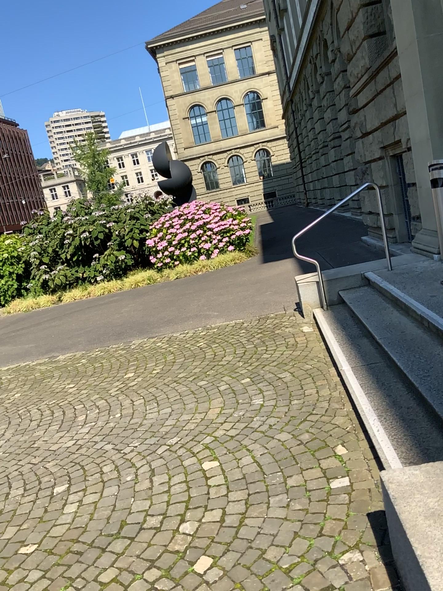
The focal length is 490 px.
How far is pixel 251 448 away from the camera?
121 inches

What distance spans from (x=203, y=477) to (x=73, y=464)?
3.26 ft

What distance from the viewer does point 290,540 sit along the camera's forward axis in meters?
2.17

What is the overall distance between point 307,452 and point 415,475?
3.84 feet

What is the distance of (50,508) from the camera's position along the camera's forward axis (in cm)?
285

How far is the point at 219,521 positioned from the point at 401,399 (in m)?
1.37

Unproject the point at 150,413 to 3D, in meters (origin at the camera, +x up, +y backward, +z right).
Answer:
(-0.99, -3.92, -0.56)

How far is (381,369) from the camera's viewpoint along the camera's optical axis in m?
3.57

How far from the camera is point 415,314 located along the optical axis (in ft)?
13.1

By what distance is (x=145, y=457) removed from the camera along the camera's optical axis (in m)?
3.22

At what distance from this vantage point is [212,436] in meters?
3.35

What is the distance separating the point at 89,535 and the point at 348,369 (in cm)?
220

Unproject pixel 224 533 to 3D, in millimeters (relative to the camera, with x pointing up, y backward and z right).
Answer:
(-1152, -2322, 16)

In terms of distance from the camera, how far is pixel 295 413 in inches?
135

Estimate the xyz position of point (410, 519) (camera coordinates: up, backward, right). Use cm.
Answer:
(-72, -154, 60)

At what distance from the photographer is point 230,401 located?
387cm
